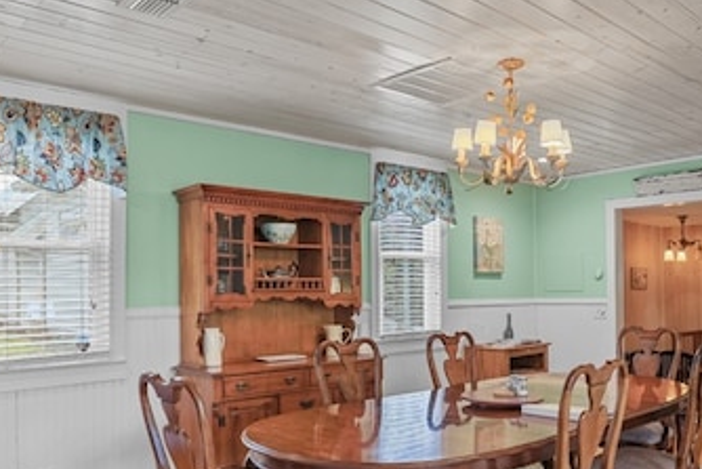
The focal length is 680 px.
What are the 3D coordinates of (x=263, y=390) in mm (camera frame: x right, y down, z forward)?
(-525, 951, 4072)

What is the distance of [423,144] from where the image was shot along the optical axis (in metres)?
5.35

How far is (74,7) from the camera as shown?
9.21 ft

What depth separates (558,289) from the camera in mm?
6612

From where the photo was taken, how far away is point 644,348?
4425mm

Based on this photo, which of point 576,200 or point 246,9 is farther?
point 576,200

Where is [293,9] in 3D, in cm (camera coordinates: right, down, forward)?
(-23, -89, 280)

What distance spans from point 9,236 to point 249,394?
1568 millimetres

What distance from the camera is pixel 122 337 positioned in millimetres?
4066

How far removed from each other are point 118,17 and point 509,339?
178 inches

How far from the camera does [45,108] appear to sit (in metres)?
3.83

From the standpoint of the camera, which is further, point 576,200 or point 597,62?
point 576,200

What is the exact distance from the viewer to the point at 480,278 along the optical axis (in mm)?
6242

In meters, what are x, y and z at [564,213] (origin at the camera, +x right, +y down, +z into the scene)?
(2.11, -0.20, 6.63)

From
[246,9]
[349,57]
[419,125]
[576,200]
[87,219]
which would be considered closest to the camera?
[246,9]

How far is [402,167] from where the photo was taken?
558 centimetres

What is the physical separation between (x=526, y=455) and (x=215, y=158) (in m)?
2.94

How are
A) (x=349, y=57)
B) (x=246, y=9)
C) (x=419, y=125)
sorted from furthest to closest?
1. (x=419, y=125)
2. (x=349, y=57)
3. (x=246, y=9)

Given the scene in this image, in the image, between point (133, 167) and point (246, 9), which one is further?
point (133, 167)

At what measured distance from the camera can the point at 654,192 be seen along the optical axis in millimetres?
5921

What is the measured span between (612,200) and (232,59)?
165 inches

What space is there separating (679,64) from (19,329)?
3724mm

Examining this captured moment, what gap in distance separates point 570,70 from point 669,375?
2193 mm
